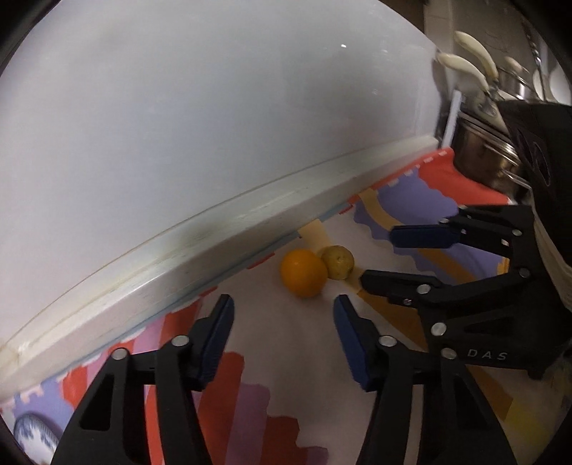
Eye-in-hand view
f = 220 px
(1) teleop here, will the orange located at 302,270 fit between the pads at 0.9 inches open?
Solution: No.
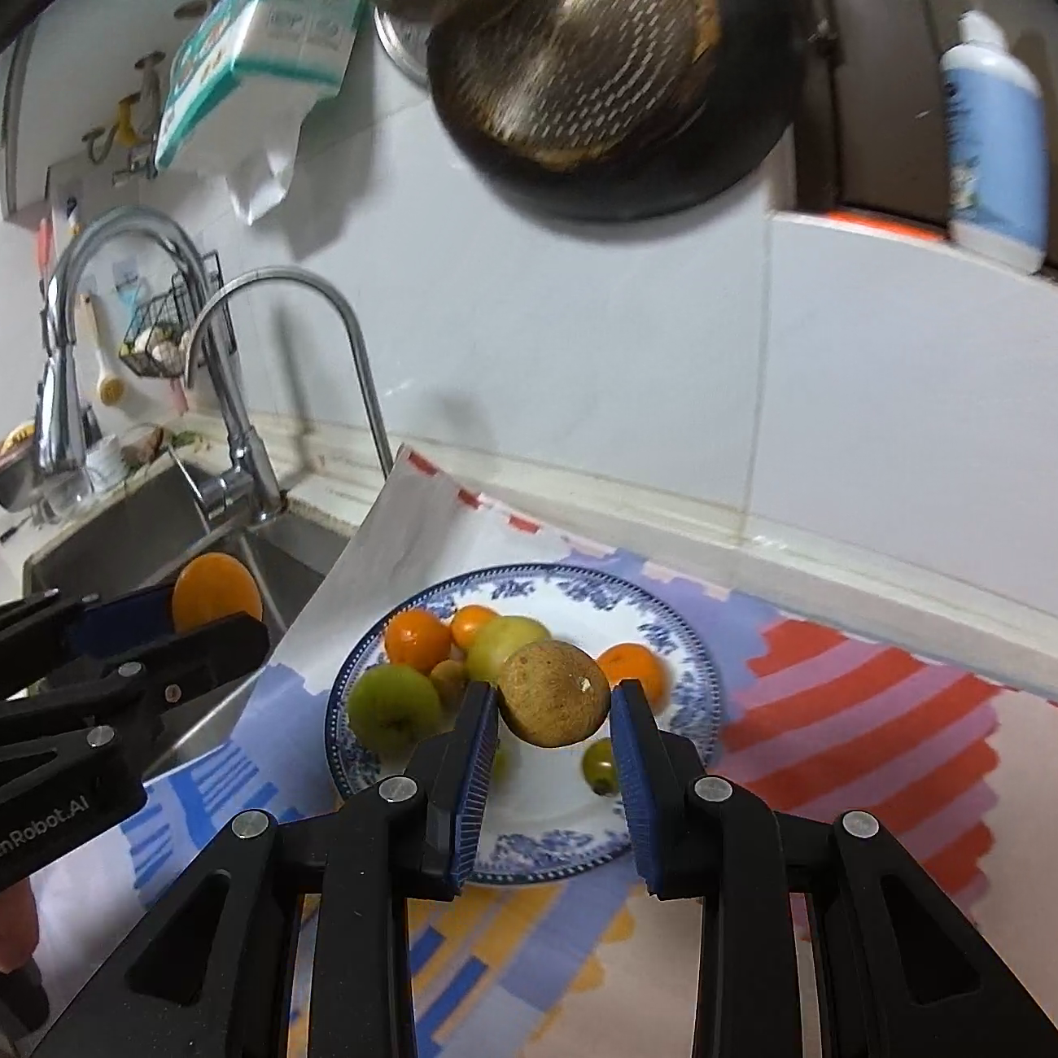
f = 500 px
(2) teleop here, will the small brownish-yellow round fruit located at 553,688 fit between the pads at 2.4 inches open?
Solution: Yes.
